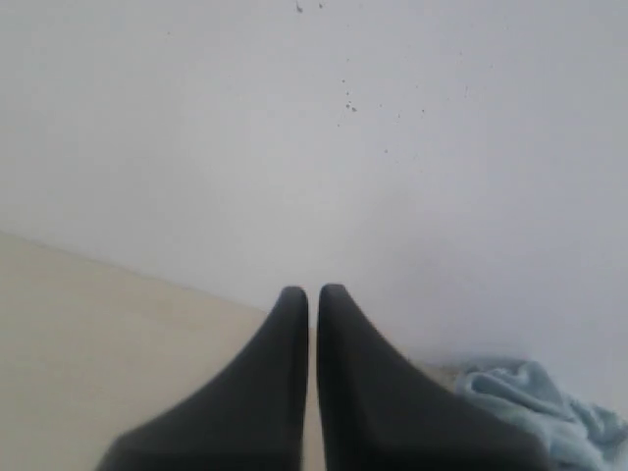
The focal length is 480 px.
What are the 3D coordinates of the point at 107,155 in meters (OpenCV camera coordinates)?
(-0.271, -0.077, 0.643)

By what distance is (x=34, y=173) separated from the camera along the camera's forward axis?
0.645m

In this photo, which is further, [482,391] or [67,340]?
[482,391]

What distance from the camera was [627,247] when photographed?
0.716 metres

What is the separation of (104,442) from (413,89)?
0.522 m

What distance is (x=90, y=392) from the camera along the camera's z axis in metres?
0.433

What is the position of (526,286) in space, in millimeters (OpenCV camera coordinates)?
(320, 108, 726)

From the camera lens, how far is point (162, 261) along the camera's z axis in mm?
687

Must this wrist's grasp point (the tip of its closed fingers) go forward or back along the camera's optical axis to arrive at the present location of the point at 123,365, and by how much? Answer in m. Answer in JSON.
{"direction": "forward", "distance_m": 0.364}

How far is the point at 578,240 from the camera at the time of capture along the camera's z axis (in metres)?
0.710

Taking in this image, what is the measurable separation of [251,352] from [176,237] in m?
0.621

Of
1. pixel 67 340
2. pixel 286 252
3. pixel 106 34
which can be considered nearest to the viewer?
pixel 67 340

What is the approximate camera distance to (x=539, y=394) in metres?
0.626

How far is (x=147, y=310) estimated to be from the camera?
602mm

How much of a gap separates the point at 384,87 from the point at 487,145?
0.165m

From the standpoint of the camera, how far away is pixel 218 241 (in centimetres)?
68.3

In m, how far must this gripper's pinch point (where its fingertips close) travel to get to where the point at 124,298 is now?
0.547

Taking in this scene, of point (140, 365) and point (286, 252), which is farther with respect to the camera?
point (286, 252)

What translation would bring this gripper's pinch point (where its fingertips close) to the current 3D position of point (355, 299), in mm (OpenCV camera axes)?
(63, 96, 599)

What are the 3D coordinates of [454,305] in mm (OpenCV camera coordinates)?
(215, 139, 729)

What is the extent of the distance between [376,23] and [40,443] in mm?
560

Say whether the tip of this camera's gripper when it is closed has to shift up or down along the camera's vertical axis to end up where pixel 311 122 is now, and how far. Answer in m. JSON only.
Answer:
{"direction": "up", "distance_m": 0.154}

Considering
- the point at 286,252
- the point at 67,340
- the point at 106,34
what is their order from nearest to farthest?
the point at 67,340, the point at 106,34, the point at 286,252

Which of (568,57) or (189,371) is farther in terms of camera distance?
(568,57)

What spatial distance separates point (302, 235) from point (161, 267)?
0.206 meters

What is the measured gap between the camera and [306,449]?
18.32 inches

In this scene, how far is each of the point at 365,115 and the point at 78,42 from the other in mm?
372
